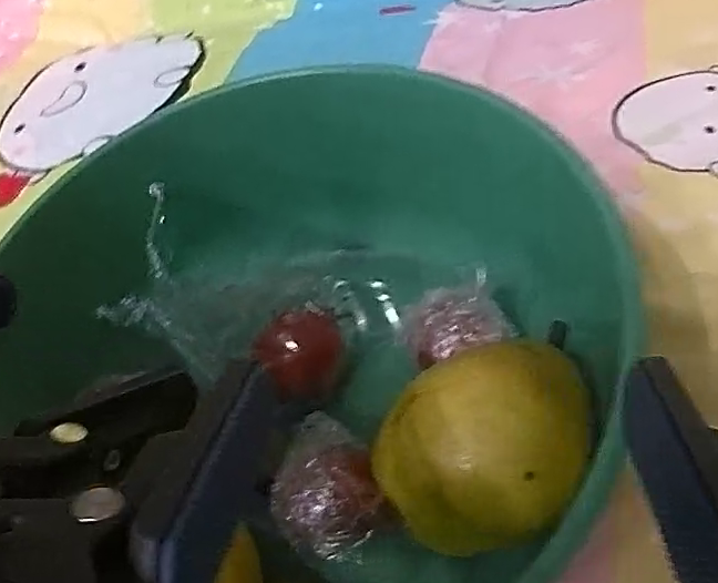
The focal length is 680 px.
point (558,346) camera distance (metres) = 0.202
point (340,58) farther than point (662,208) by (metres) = 0.133
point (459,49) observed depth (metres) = 0.352
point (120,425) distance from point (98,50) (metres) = 0.416
